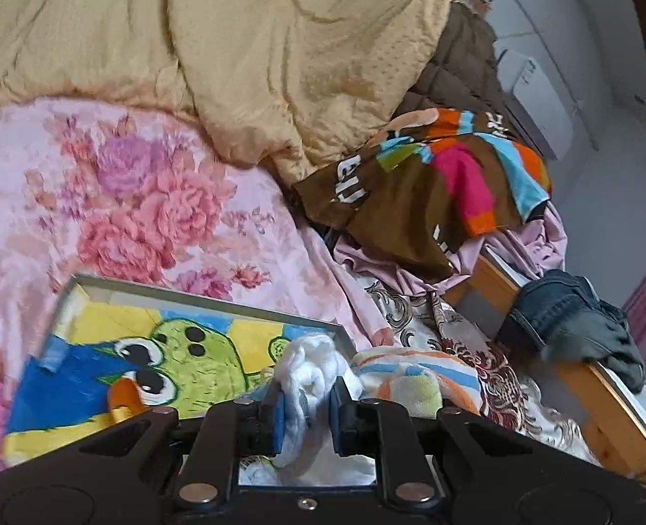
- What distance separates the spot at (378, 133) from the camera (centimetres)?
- 71.8 cm
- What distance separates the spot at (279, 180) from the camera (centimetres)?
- 69.3 cm
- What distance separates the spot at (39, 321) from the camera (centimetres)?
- 26.3 cm
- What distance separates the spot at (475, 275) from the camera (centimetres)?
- 63.6 cm
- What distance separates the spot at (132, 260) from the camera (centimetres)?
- 45.2 cm
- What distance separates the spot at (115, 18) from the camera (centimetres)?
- 51.2 cm
